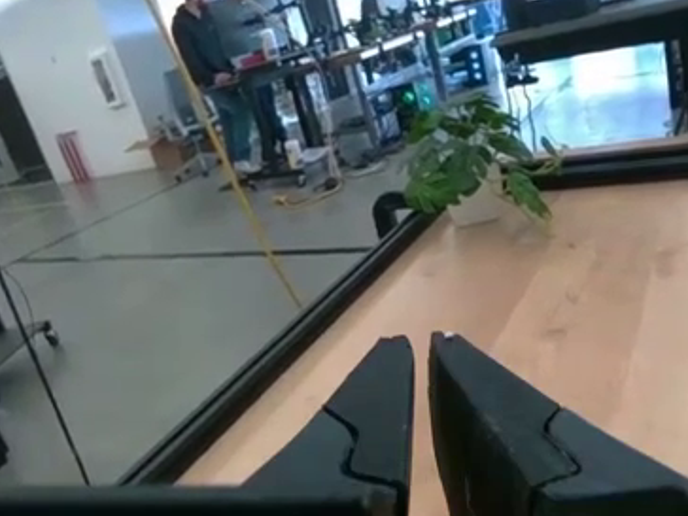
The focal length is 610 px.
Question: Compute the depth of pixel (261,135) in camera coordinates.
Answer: 3.883 meters

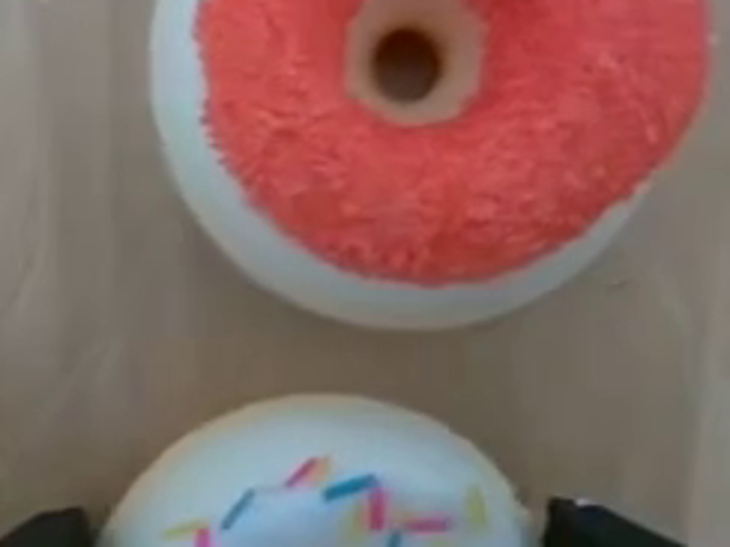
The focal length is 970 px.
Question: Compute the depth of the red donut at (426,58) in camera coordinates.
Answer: 0.082 meters

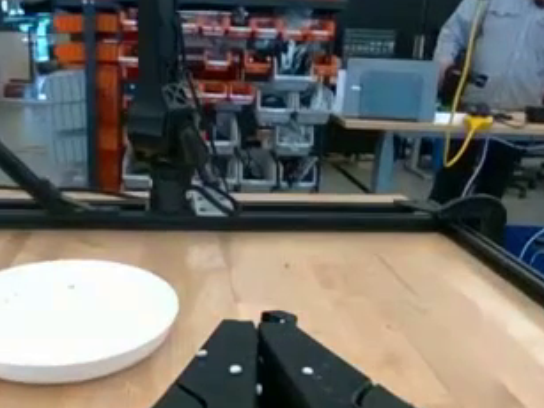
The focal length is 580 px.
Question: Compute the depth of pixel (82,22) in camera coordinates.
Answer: 2.514 meters

